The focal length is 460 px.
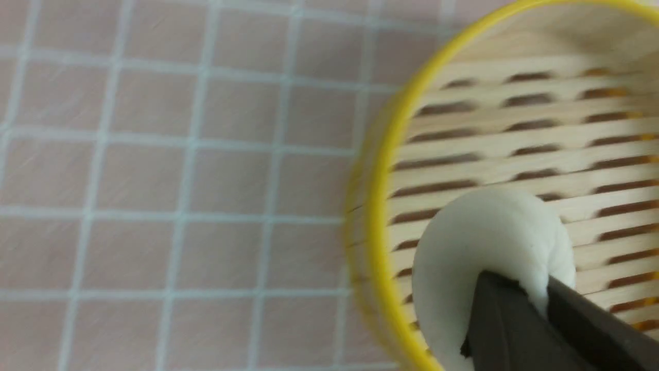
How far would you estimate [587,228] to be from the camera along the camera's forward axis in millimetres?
282

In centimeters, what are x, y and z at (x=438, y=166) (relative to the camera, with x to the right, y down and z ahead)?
(6.2, -1.4, 27.0)

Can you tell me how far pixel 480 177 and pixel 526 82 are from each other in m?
0.07

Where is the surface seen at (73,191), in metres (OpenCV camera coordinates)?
(-0.143, 0.000, 0.258)

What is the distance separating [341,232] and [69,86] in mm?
177

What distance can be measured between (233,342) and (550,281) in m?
0.20

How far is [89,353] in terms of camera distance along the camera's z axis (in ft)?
0.81

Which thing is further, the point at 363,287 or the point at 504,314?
the point at 363,287

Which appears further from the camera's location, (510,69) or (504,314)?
(510,69)

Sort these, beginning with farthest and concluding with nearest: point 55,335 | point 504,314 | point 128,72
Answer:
1. point 128,72
2. point 55,335
3. point 504,314

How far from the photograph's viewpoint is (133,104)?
10.63 inches

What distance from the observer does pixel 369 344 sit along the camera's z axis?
0.28m

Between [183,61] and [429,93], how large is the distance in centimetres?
14.7

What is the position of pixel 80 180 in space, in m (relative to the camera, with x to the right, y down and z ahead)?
(-0.140, -0.006, 0.260)

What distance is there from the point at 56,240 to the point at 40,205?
21 mm

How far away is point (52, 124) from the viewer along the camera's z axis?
0.26 meters

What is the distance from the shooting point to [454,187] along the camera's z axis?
27.2 cm

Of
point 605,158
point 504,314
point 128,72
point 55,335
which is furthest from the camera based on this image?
point 605,158

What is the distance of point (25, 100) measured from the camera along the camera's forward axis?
0.26 meters

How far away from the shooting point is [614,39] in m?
0.28

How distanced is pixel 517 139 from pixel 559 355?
225 millimetres

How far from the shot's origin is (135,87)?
0.27m

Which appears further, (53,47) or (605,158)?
(605,158)
